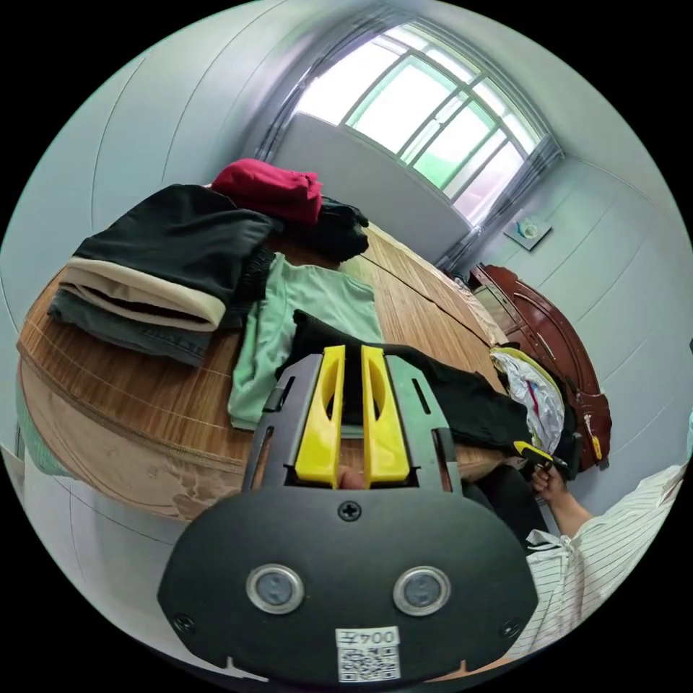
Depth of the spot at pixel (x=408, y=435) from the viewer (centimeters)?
7.2
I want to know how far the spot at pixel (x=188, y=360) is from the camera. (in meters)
0.220
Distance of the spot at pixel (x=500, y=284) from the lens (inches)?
81.5
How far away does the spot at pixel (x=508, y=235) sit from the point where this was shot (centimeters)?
207.7
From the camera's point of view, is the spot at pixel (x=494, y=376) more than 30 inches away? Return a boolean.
True
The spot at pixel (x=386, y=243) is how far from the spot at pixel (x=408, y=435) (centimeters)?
158.6
